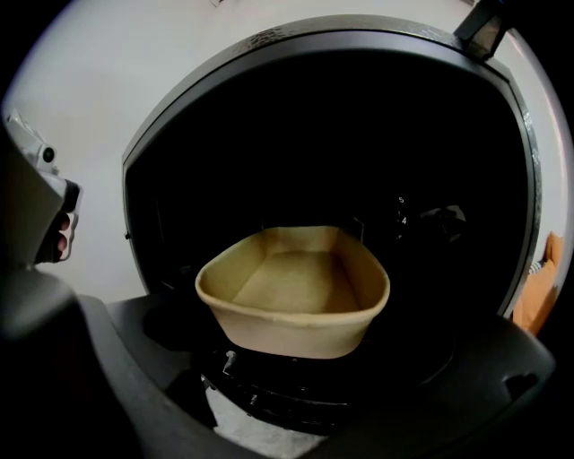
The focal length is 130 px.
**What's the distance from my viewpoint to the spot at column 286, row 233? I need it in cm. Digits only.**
18.4

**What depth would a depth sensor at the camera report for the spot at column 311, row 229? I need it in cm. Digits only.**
17.7

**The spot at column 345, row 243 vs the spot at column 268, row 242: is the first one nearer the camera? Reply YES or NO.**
YES

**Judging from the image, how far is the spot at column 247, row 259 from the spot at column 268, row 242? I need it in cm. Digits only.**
4.7

